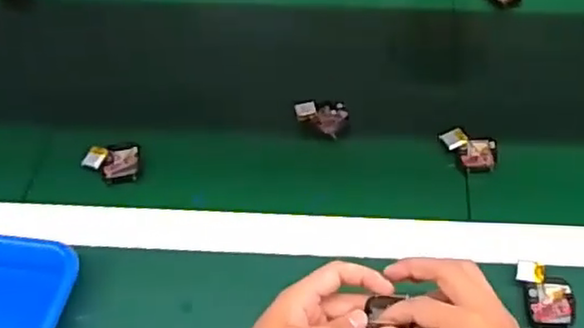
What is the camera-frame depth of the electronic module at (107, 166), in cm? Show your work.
Opposite edges: (80, 164), (141, 161)
Physical span across the line of sight: about 5.8 cm
Span in pixels = sqrt((141 - 80)^2 + (164 - 161)^2) = 61 px
Focal length: about 660 px
Distance from the camera = focal length * physical span / span in pixels = 660 * 5.8 / 61 = 62.8 cm
